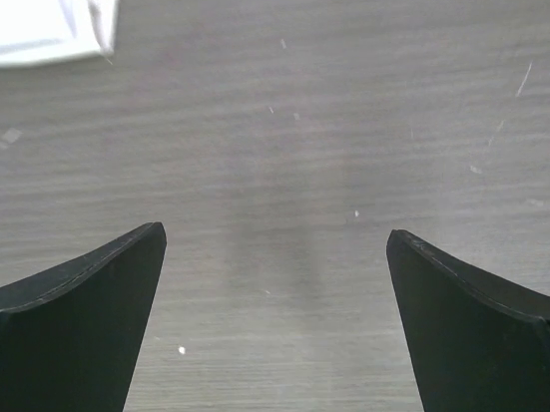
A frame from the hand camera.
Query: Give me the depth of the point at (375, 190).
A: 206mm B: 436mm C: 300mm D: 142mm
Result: C: 300mm
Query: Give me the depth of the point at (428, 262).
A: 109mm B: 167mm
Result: A: 109mm
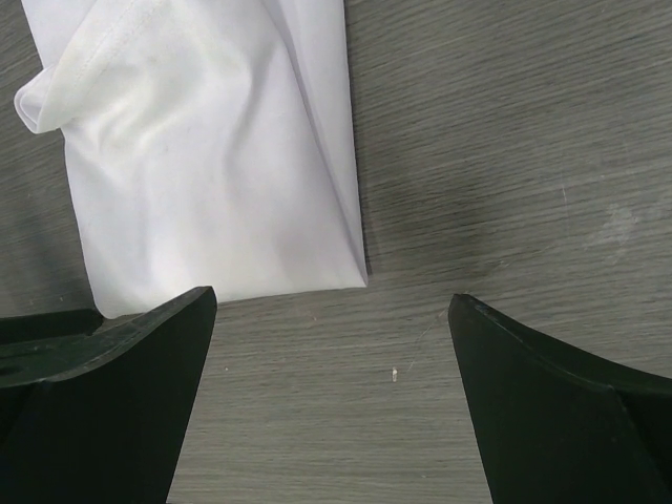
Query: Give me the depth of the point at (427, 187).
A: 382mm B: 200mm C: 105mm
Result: B: 200mm
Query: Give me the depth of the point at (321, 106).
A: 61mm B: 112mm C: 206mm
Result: C: 206mm
